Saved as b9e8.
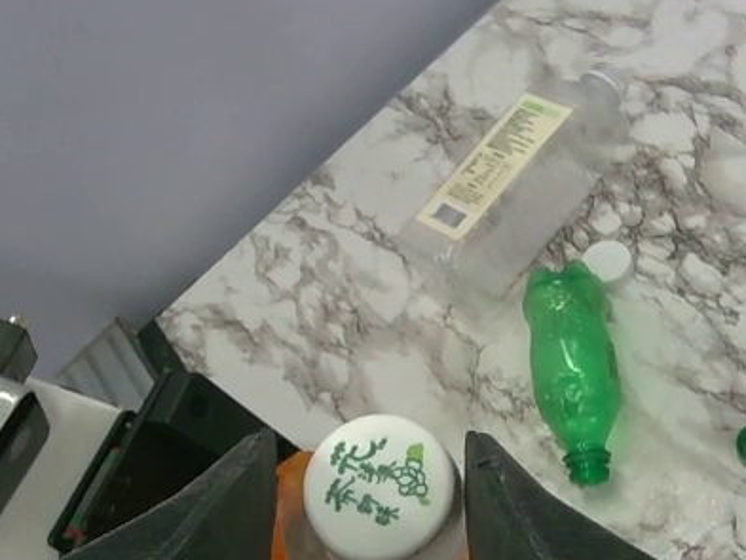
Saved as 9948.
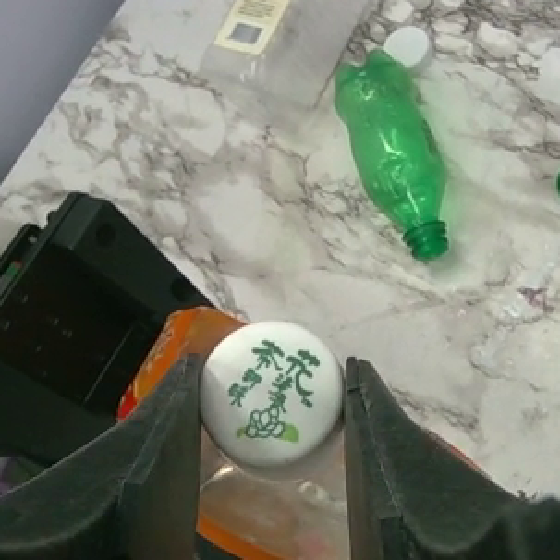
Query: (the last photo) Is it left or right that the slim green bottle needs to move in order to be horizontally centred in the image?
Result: left
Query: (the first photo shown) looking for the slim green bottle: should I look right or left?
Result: right
